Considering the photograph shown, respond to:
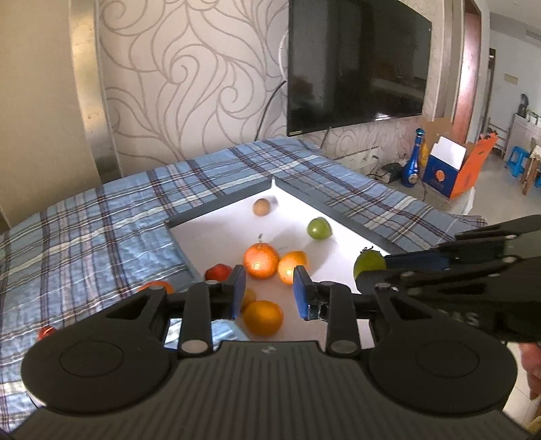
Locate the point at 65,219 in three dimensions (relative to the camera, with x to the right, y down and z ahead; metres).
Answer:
(-0.359, 0.012, 0.336)

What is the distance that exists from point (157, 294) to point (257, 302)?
135 mm

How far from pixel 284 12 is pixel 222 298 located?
0.763 meters

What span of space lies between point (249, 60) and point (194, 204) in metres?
0.445

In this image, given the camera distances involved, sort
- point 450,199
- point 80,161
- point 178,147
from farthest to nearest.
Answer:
point 450,199
point 178,147
point 80,161

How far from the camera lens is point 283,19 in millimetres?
567

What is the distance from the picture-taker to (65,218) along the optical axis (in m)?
0.338

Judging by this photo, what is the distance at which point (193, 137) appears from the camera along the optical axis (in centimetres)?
62.1

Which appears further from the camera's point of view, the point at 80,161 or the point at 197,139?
the point at 197,139

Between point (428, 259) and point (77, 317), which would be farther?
point (77, 317)

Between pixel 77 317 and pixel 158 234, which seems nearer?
pixel 77 317

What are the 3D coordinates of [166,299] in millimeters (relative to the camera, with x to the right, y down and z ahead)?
(-39, 33, 86)

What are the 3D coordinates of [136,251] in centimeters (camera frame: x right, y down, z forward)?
(-17.8, 5.2, 30.2)

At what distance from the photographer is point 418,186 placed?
1167 mm

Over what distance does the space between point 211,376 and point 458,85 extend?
7.269 ft

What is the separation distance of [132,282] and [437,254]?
0.307 m

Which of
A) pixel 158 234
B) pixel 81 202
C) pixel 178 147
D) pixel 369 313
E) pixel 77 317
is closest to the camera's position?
pixel 369 313

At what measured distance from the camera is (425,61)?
3.023 ft

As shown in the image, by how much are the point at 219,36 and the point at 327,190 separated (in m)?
0.466

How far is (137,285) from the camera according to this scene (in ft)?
0.840

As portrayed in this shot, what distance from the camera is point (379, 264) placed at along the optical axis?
0.545 feet

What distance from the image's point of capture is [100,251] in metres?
0.295

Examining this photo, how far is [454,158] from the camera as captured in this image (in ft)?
3.363
